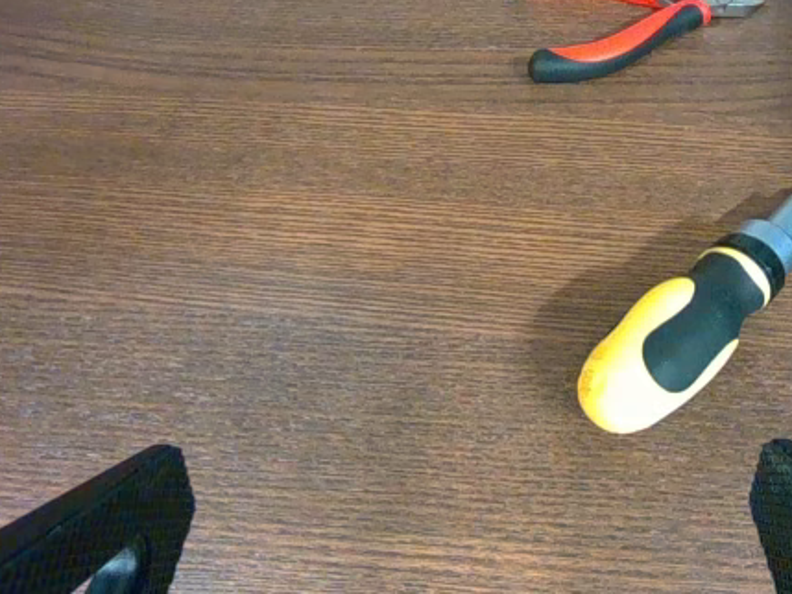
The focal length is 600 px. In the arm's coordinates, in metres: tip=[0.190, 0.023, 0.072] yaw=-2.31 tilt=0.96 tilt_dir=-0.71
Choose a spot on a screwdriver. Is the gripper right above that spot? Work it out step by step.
Screwdriver: pixel (669, 345)
Spot straight below the gripper: (482, 528)
Error right in the picture ≈ 0.052 m
Error up in the picture ≈ 0.043 m
Picture right, in the arm's axes = (cos(yaw), sin(yaw)) = (cos(-2.31), sin(-2.31)) = (-0.674, -0.739)
Picture up, in the arm's axes = (-sin(yaw), cos(yaw)) = (0.739, -0.674)
Move = error right × picture right + error up × picture up = 0.052 × (-0.674, -0.739) + 0.043 × (0.739, -0.674) = (-0.003, -0.067) m
Target = tip + move = (0.190, 0.023) + (-0.003, -0.067) = (0.187, -0.044) m
Distance to move = √((-0.003)² + (-0.067)²) = 0.067 m
Lined up (within 0.02 m)? 0.067 ≥ 0.02, so no
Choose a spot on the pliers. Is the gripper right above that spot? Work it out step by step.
Pliers: pixel (689, 4)
Spot straight below the gripper: (482, 528)
Error right in the picture ≈ 0.087 m
Error up in the picture ≈ 0.203 m
Picture right, in the arm's axes = (cos(yaw), sin(yaw)) = (cos(-2.31), sin(-2.31)) = (-0.674, -0.739)
Picture up, in the arm's axes = (-sin(yaw), cos(yaw)) = (0.739, -0.674)
Move = error right × picture right + error up × picture up = 0.087 × (-0.674, -0.739) + 0.203 × (0.739, -0.674) = (0.091, -0.201) m
Target = tip + move = (0.190, 0.023) + (0.091, -0.201) = (0.281, -0.178) m
Distance to move = √(0.091² + (-0.201)²) = 0.221 m
Lined up (within 0.02 m)? 0.221 ≥ 0.02, so no
